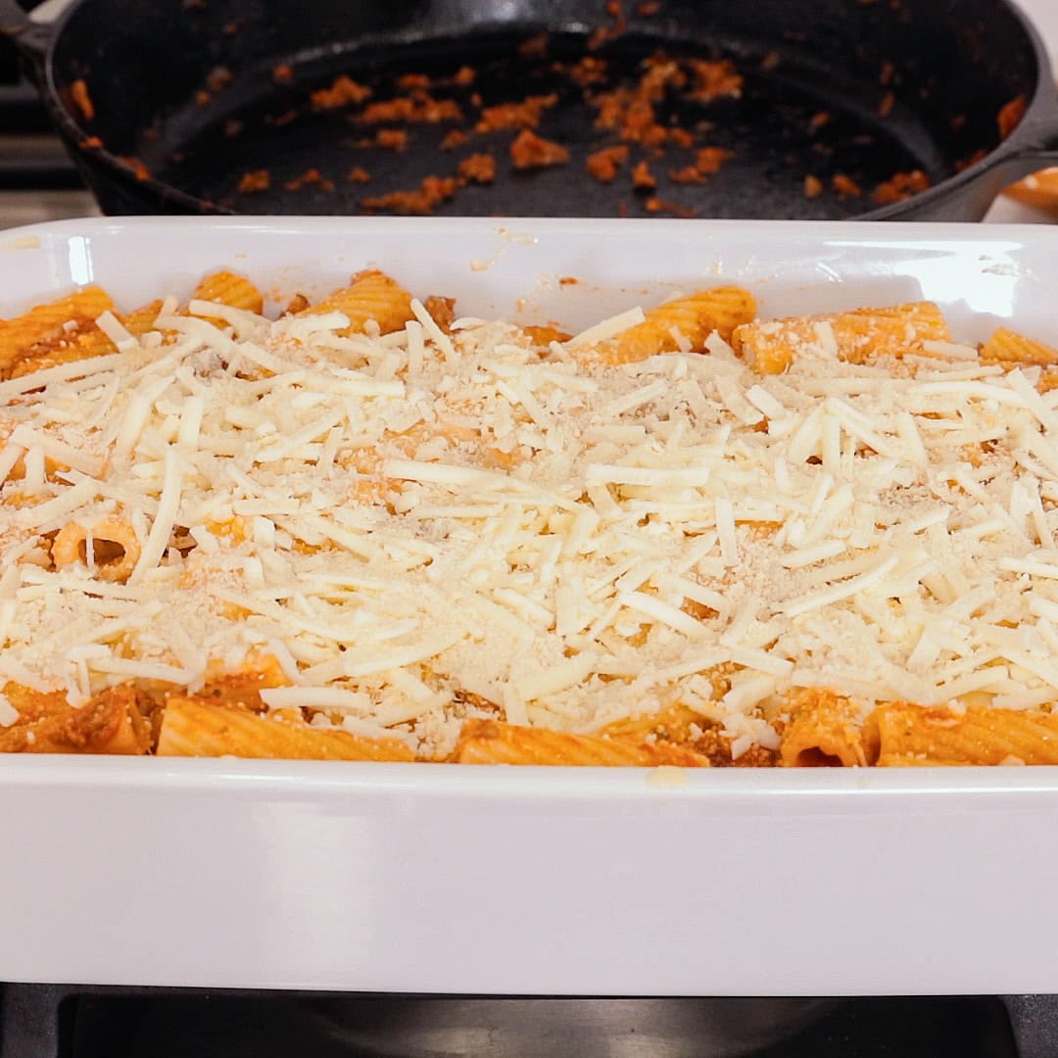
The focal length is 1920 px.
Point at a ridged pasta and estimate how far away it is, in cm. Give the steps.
Location: (263, 737)
Edge pixels: (161, 726), (412, 753)
Size in pixels = sqrt((412 - 161)^2 + (753 - 726)^2) = 252 px
Physical size ≈ 4.8 cm
Depth = focal length * physical size / size in pixels = 1920 * 4.8 / 252 = 36.6 cm
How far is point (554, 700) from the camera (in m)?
0.383
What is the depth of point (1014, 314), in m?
0.471
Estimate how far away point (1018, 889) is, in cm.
36.3
